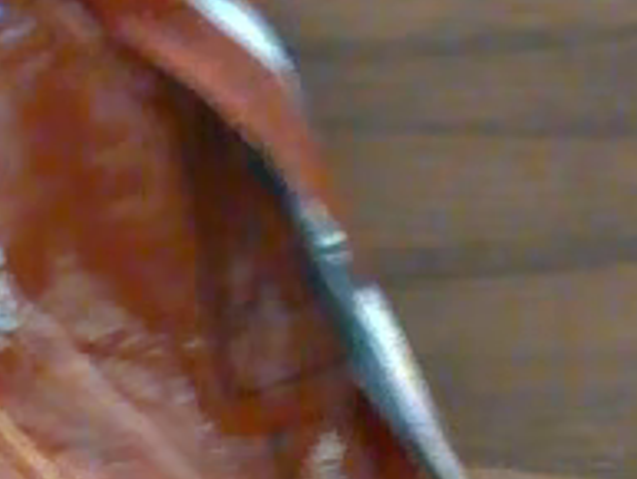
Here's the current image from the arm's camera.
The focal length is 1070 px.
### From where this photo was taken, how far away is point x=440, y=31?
120 mm

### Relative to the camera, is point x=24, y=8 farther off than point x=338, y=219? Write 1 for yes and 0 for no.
0

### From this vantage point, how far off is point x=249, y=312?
82 mm

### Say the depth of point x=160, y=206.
78 mm

